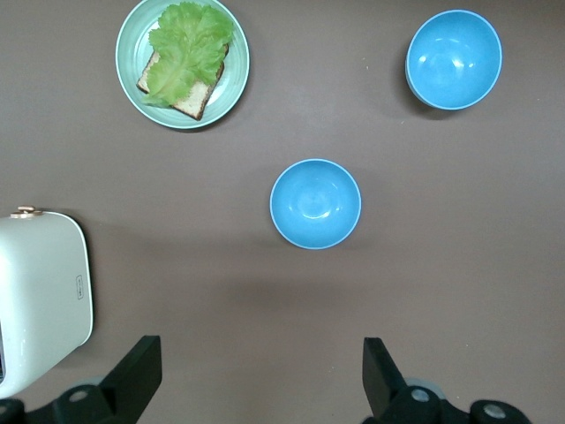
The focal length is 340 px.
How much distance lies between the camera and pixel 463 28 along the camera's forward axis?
487mm

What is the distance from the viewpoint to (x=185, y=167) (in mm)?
545

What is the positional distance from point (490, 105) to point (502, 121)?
3.2 cm

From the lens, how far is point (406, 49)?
0.52m

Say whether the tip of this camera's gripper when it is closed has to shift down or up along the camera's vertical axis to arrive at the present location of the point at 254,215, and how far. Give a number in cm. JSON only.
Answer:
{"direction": "up", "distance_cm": 6.2}

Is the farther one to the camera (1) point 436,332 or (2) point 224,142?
(1) point 436,332

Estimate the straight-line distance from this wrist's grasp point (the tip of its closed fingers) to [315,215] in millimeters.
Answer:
385

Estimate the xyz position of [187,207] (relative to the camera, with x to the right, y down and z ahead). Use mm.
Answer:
(-158, -14, 553)

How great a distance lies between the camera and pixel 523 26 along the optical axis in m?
0.51

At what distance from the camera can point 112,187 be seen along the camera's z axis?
550 millimetres

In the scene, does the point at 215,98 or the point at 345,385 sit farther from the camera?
the point at 345,385

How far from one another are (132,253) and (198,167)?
182 mm

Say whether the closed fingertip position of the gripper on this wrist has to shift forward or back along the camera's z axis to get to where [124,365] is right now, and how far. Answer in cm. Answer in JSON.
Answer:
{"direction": "back", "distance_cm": 4.2}

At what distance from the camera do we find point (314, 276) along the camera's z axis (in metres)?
0.57

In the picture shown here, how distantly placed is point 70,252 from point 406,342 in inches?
22.04

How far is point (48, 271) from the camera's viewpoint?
0.46 meters

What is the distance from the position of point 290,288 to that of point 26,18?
1.908 ft

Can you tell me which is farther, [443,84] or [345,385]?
[345,385]

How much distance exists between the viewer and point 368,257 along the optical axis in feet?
1.84

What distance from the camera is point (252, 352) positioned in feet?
1.92

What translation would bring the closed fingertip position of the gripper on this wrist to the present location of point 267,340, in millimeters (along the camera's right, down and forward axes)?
(-19, 150, 418)

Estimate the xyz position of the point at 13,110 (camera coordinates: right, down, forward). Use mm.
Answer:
(-428, -165, 535)

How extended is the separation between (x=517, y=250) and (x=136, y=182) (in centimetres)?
63.2

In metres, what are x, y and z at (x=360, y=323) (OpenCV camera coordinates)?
(0.127, 0.182, 0.577)

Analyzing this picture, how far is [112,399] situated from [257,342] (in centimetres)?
49.7
